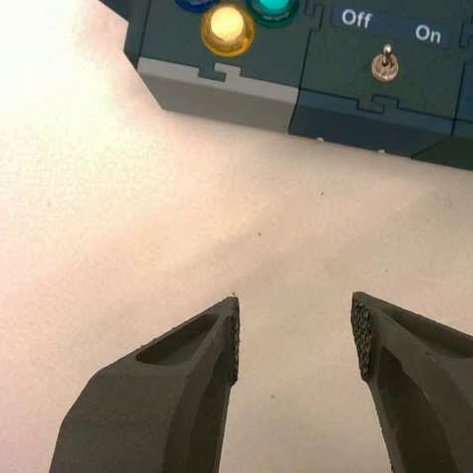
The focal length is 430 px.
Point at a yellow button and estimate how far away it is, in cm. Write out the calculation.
Location: (227, 32)
Edges: (201, 30), (254, 30)
Size in pixels = 254 − 201 = 53 px
Actual size ≈ 3.2 cm
Distance = focal length × actual size / size in pixels = 430 × 3.2 / 53 = 26.0 cm
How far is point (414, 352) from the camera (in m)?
0.094
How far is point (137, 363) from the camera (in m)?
0.088
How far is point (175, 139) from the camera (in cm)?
34.6
